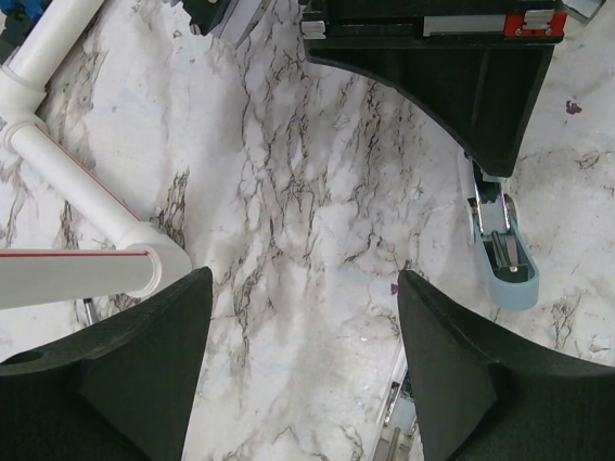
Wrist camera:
Can you tell how far pixel (505, 357) is from the camera? (Unit: centimetres) Leave out the unit. -> 7.4
Report the depth value at pixel (586, 295). (Unit: centimetres) Leave out the unit. -> 24.2
What's the camera's distance to pixel (228, 69)? (Unit: centimetres) Leave out the unit. -> 30.8
Who's farther from the camera here, pixel (177, 387) or pixel (334, 398)? -> pixel (334, 398)
How much distance separates the camera from pixel (464, 140)? (Unit: centimetres) Leave out the unit. -> 20.6
Depth to pixel (50, 244), please. (Unit: centimetres) Leave out the unit. -> 34.3
how far is pixel (586, 295) from pixel (228, 69) in real life
(Unit: centimetres) Leave out the unit. -> 27.7
